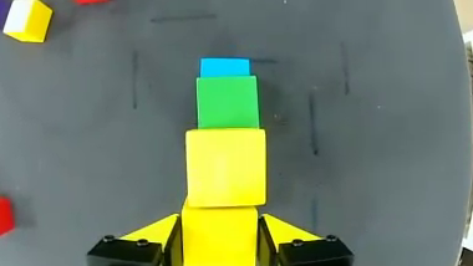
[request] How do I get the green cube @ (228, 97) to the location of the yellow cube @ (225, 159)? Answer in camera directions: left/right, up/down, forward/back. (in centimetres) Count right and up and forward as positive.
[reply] -0.1, -2.6, -3.1
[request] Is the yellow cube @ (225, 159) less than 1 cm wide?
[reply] No
